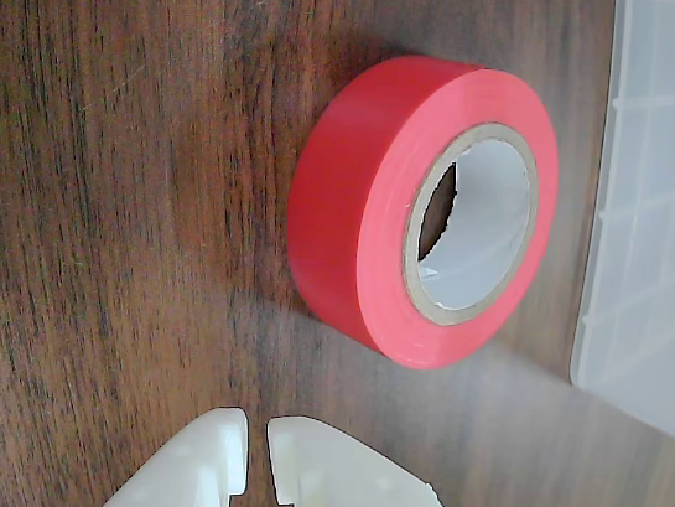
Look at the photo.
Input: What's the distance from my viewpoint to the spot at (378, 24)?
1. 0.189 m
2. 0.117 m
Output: 2.
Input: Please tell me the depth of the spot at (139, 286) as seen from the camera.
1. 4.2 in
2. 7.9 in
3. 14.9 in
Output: 1.
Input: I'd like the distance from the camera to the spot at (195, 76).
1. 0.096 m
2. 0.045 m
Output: 1.
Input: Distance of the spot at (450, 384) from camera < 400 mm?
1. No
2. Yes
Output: 2.
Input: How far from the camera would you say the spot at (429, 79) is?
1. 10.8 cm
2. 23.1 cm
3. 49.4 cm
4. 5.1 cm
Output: 1.
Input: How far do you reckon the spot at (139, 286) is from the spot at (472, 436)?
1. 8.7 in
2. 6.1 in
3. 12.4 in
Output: 2.
